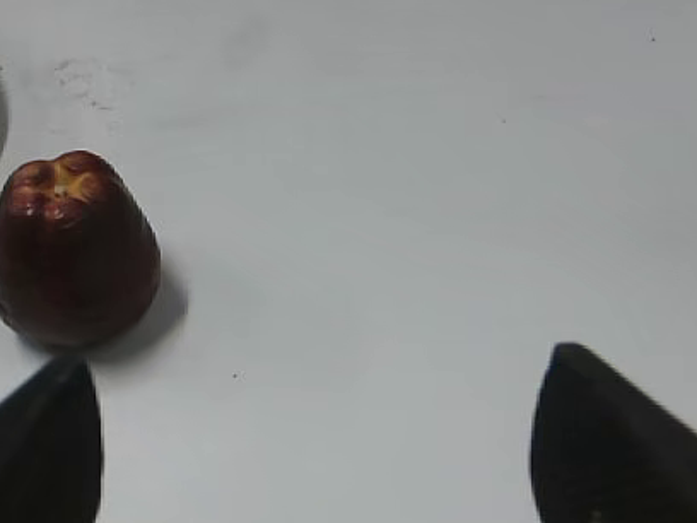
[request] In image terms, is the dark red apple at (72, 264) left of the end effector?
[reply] yes
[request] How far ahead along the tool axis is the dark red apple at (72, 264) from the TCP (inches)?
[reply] 7.9
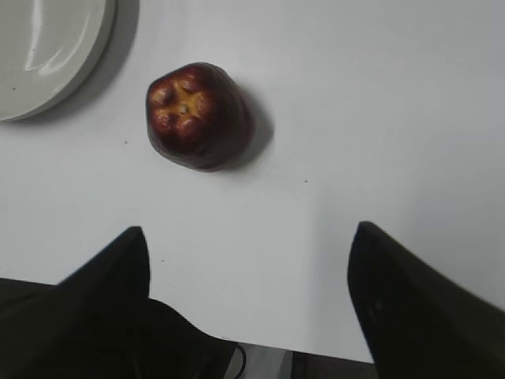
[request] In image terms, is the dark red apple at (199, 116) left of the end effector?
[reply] yes
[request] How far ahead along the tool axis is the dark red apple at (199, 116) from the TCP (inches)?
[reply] 5.0
